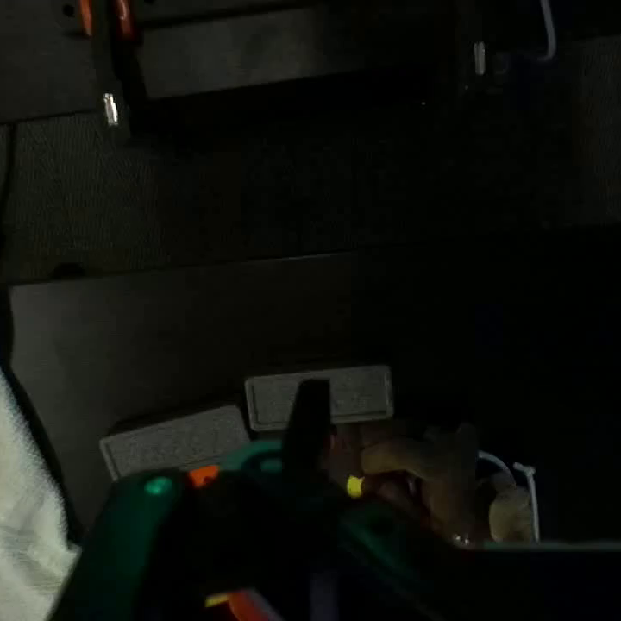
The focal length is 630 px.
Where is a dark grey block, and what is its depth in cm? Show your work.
Position in the image: (185, 442)
Opposite edges: (107, 463), (244, 428)
Size in pixels = √((244 - 107)² + (463 - 428)²) = 141 px
True size ≈ 12.2 cm
Distance = focal length · true size / size in pixels = 630 · 12.2 / 141 = 54.5 cm
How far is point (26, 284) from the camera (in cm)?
53.5
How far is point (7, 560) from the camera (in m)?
0.574
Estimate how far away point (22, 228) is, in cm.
126.3
